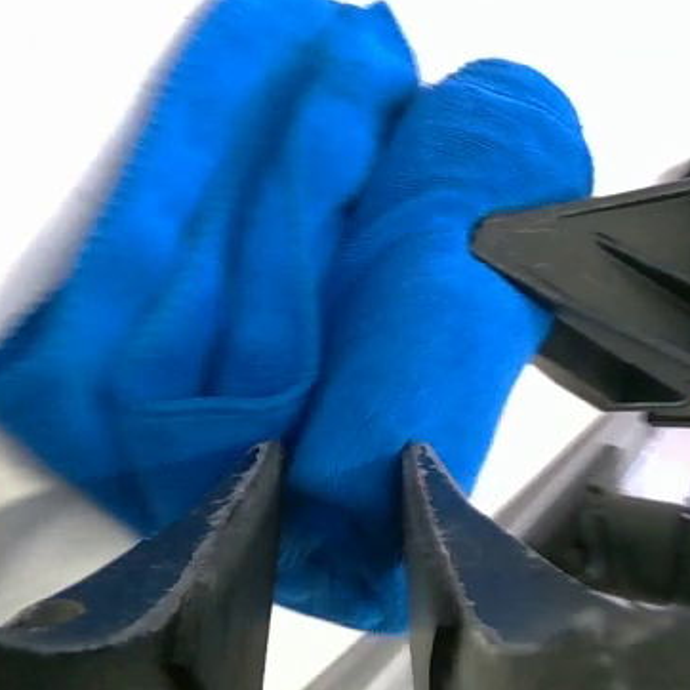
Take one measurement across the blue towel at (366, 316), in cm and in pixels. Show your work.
Physical size ~ 9.7 cm
Endpoints: (113, 194), (509, 386)
Size in the image = sqrt((509 - 113)**2 + (386 - 194)**2) = 440 px
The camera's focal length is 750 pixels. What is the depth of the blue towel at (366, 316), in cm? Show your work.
Depth = focal length * physical size / size in the image = 750 * 9.7 / 440 = 16.5 cm
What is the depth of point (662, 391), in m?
0.233
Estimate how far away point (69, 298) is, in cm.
13.6
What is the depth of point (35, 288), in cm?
13.7
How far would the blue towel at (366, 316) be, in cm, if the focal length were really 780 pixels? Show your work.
Depth = focal length * physical size / size in the image = 780 * 9.7 / 440 = 17.2 cm
